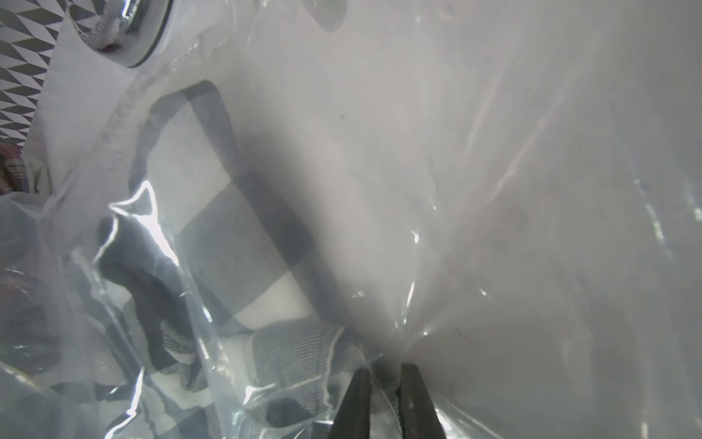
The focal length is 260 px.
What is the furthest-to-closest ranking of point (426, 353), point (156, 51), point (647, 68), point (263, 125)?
point (156, 51) → point (263, 125) → point (426, 353) → point (647, 68)

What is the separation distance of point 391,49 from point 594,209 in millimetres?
80

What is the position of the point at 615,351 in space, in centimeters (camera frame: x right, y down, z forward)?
(7.0, 3.3, 6.5)

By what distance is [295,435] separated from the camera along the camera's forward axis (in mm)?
104

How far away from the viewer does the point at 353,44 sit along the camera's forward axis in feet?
0.34

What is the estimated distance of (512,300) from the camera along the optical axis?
77mm

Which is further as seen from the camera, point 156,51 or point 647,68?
point 156,51

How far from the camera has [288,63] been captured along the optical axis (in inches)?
4.66

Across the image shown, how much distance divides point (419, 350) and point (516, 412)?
0.03m

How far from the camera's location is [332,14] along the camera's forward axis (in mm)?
108

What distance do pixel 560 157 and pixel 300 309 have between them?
4.05 inches

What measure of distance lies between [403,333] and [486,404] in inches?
1.27

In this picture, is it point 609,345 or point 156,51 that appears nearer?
point 609,345

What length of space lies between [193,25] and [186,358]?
173 millimetres

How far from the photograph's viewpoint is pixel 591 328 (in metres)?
0.07

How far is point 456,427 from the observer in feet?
0.28

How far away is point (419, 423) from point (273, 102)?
0.412ft

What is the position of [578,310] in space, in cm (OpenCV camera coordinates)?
(6.3, 2.4, 6.9)

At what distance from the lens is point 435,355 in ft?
0.29

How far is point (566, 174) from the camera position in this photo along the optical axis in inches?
2.75

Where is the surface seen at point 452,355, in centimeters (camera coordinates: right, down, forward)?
(3.5, 4.4, 8.6)

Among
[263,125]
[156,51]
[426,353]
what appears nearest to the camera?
[426,353]
